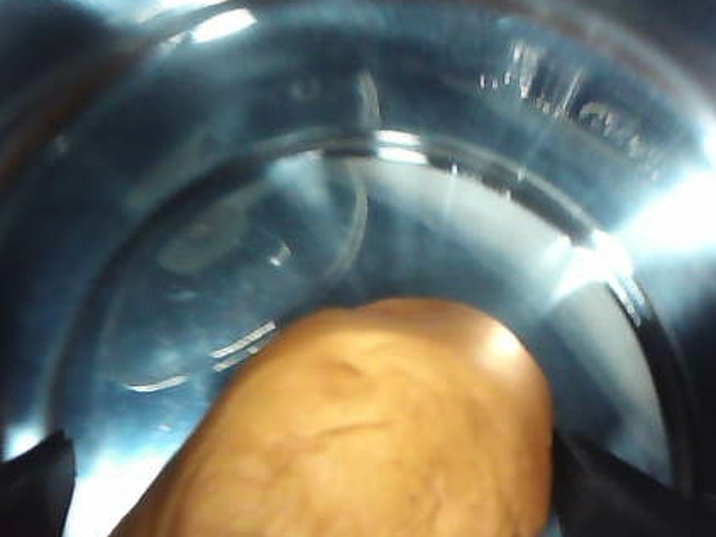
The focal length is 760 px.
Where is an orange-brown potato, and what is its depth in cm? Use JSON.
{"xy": [337, 527], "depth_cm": 9.5}
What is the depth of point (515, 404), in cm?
10.8
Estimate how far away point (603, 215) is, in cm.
15.3
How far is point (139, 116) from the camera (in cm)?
16.3
